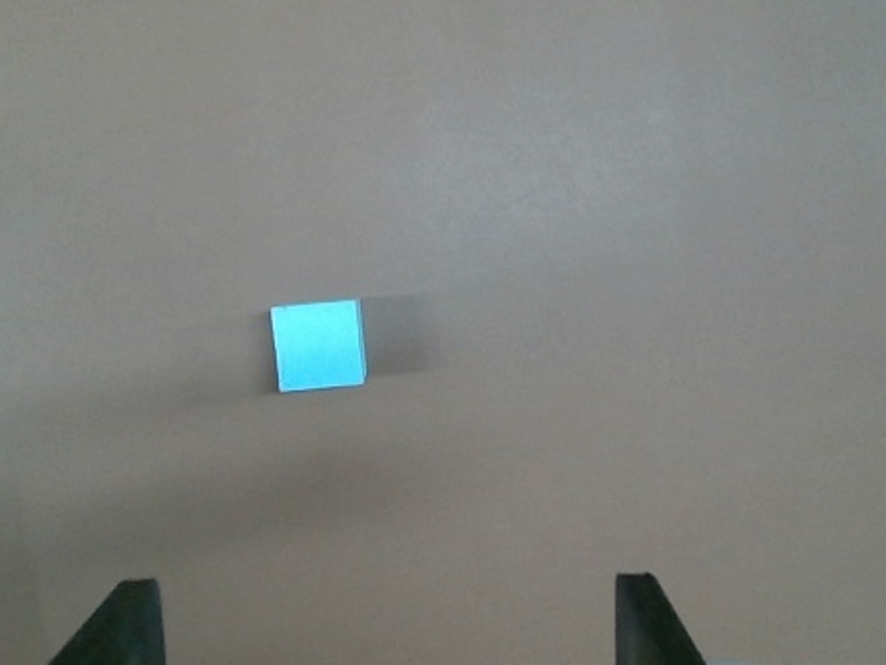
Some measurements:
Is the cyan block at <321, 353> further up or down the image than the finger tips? In the image, the cyan block at <321, 353> appears further up.
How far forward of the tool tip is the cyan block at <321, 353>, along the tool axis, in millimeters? 370 mm forward.
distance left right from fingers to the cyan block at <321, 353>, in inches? About 3 in left.
